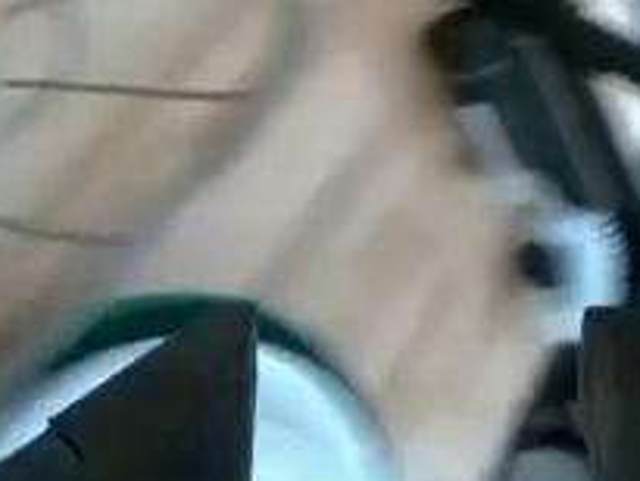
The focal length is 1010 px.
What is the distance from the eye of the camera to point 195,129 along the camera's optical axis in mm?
442

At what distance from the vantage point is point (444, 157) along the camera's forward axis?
57.2 centimetres

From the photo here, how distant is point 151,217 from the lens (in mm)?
426

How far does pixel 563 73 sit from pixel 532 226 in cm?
9.8

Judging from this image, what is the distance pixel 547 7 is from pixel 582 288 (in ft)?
0.565

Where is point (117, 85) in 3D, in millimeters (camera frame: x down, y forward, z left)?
(-64, 413, 83)

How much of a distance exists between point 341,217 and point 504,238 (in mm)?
147

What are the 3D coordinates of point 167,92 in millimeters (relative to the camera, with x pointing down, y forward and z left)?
(-64, 432, 66)

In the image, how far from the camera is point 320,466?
1.399 ft

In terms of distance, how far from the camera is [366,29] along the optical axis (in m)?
0.522

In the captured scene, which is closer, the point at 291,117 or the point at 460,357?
the point at 291,117

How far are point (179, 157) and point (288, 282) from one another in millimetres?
88

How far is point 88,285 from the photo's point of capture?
0.405 m

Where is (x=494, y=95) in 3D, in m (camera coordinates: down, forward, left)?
(-0.081, 0.559, -0.097)

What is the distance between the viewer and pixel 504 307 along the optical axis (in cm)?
62.3

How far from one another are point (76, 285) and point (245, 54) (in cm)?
13.5

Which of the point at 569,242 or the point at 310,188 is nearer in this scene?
the point at 310,188

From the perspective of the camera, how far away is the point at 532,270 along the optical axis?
2.065 ft

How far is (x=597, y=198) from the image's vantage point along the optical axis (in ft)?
2.167

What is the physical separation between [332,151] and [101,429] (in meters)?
0.436
